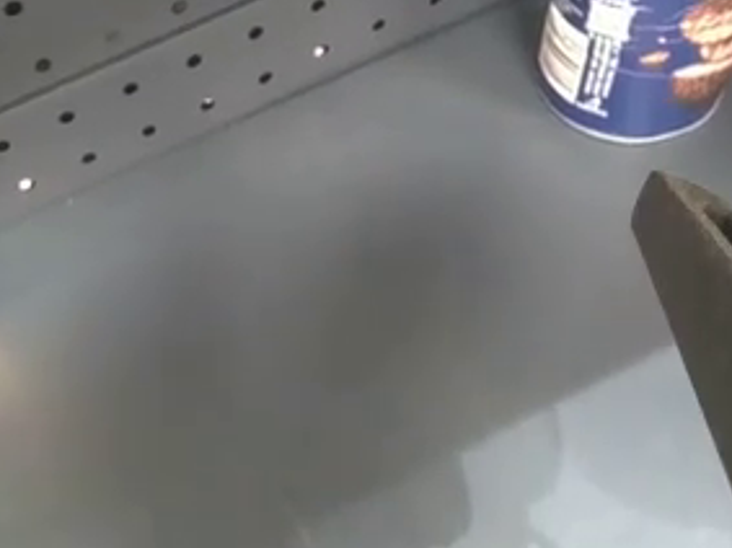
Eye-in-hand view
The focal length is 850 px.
| the spot at (190, 295) depth estimate | 29.7 centimetres |
| the spot at (169, 319) depth estimate | 29.2 centimetres |
| estimated depth of the spot at (360, 360) | 28.4 centimetres |
| the spot at (397, 78) z-depth | 34.2 centimetres |
| distance the spot at (190, 295) to the spot at (329, 414) | 6.6 centimetres |
